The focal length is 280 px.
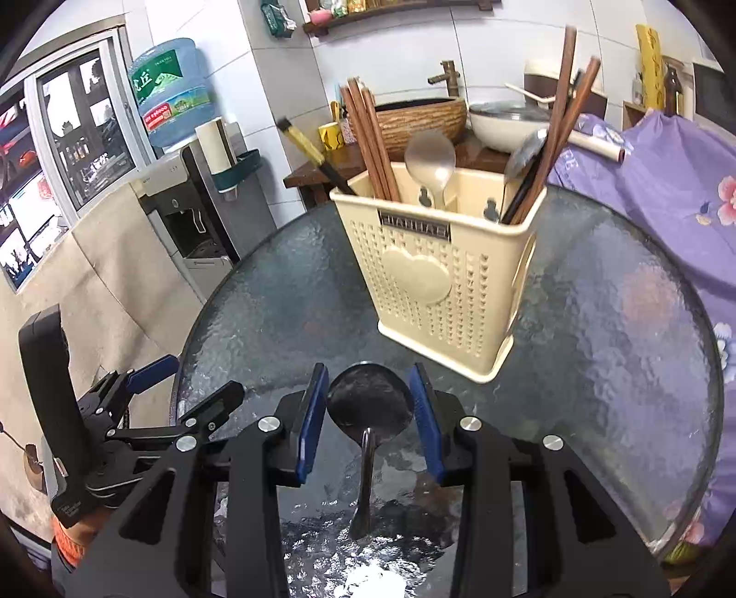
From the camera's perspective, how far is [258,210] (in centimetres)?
100.5

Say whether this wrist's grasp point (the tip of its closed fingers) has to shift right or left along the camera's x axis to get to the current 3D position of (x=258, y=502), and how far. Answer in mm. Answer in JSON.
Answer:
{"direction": "left", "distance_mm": 26}

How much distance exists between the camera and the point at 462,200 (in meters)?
0.205

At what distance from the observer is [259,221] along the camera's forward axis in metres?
1.022

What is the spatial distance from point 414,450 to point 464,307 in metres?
0.122

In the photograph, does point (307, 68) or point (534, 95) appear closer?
point (534, 95)

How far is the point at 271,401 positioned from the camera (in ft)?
0.877

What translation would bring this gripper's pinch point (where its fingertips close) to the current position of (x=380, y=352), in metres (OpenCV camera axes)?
(0.011, 0.020, 0.156)

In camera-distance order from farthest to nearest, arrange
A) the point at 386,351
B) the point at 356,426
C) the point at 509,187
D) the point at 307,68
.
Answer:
the point at 307,68 > the point at 386,351 > the point at 509,187 > the point at 356,426

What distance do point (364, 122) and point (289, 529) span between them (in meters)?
0.347

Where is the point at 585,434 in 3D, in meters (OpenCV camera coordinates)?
(0.183, 0.116, 0.164)

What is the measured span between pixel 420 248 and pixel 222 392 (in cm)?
15.7

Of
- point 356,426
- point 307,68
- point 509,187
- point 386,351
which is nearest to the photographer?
point 356,426

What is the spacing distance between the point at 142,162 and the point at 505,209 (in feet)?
4.105

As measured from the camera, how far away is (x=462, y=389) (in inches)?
9.19

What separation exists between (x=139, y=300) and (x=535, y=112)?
1.457m

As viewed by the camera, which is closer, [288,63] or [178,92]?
[178,92]

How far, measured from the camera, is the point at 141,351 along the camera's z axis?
2.791 ft

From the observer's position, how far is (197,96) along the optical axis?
2.080 ft

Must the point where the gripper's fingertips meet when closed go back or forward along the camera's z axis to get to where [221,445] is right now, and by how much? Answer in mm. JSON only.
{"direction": "back", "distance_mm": 58}

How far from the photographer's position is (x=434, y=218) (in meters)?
0.151

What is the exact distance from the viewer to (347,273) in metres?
0.395

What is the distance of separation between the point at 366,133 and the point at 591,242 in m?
0.368

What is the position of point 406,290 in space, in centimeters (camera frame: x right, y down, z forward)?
(3.0, -0.5, 21.9)

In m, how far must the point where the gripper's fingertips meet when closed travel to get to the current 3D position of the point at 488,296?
0.088

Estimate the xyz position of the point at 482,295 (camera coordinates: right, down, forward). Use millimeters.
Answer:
(72, -1, 167)

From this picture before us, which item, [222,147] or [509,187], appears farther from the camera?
[222,147]
